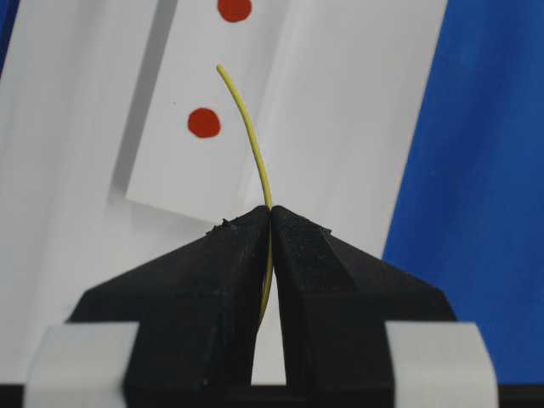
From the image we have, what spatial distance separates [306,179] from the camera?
29.4cm

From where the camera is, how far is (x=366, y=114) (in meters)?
0.297

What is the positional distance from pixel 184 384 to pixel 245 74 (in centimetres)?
22.9

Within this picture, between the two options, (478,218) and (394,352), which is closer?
(394,352)

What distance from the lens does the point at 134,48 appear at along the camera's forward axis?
0.287 metres

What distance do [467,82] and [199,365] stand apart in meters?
0.290

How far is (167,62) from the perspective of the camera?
271mm

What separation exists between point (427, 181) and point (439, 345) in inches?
10.01

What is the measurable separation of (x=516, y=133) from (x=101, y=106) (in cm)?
23.4

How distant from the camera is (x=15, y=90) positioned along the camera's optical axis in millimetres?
282

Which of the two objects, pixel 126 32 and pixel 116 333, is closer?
pixel 116 333

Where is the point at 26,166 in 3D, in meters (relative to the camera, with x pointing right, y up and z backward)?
(-0.124, 0.018, -0.283)

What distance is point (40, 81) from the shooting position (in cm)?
28.3

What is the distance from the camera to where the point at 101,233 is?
286 millimetres

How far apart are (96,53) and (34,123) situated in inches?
1.93

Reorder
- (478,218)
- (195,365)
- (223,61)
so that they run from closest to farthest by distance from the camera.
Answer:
1. (195,365)
2. (223,61)
3. (478,218)

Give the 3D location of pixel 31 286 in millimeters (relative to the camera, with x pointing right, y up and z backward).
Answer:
(-122, -45, -283)

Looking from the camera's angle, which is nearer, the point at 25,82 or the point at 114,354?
the point at 114,354

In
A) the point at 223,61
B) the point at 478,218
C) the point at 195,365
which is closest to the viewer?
the point at 195,365

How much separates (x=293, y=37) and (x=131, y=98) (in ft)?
0.307

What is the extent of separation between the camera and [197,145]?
0.897 ft

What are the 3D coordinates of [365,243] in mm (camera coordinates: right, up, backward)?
(56, -24, -296)

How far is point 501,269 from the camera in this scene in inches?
12.29
